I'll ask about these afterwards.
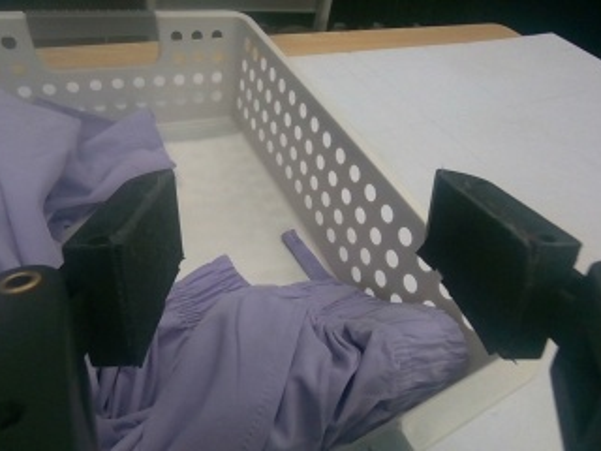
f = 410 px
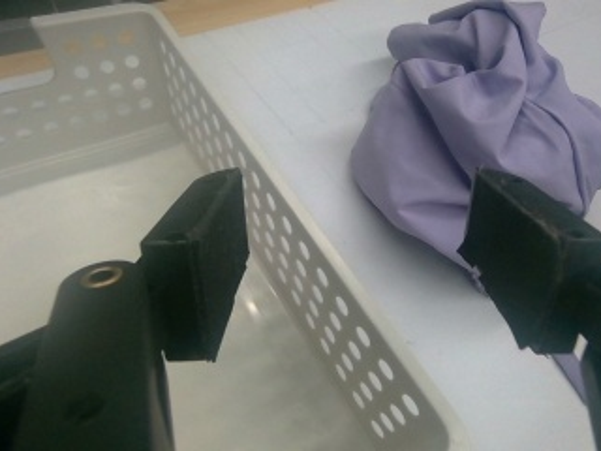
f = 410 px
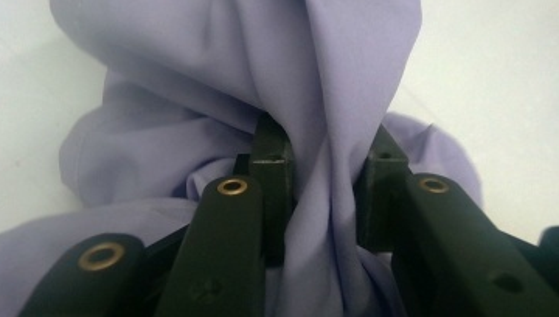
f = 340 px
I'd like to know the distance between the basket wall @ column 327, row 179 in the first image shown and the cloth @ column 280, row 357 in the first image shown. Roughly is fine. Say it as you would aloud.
One hundred nineteen millimetres.
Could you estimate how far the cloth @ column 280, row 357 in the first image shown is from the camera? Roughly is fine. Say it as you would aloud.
One hundred forty-three millimetres.
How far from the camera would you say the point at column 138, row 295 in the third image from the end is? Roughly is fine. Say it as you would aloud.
Seventy-eight millimetres.
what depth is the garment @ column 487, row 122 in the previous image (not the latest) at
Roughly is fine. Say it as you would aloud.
Two hundred two millimetres.
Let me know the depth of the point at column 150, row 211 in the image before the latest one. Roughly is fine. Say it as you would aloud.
Two hundred sixty-eight millimetres.
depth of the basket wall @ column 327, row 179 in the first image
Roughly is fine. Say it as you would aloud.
Two hundred thirty-five millimetres.
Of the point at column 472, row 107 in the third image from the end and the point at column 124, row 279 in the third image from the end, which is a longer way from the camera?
The point at column 472, row 107 in the third image from the end.
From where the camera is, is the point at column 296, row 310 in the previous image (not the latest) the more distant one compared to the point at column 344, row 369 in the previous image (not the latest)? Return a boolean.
True
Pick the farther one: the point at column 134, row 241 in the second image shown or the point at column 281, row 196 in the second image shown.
The point at column 134, row 241 in the second image shown.
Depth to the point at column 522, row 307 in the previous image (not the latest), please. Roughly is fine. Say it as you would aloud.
Eighty-two millimetres.
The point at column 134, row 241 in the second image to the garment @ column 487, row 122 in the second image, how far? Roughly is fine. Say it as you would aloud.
Two hundred twelve millimetres.
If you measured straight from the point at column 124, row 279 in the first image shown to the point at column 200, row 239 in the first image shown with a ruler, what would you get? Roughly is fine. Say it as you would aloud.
One hundred eighty-one millimetres.
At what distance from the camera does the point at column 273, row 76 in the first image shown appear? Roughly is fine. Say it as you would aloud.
Two hundred seventy millimetres.
